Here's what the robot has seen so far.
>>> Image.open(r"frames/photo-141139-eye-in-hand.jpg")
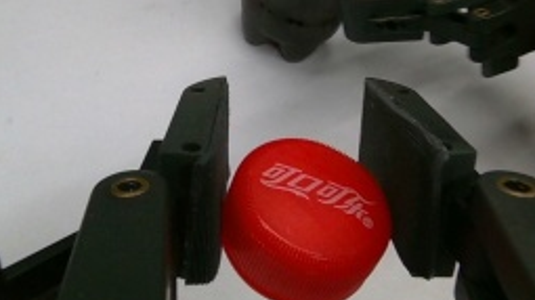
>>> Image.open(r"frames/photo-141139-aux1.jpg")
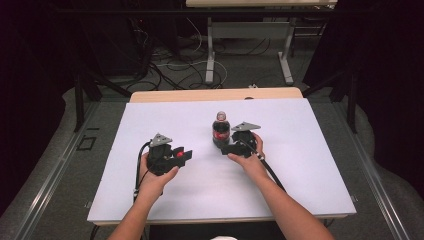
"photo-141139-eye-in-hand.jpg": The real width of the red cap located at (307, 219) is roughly 3 cm.
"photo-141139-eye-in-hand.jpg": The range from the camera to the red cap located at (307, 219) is 8 cm.
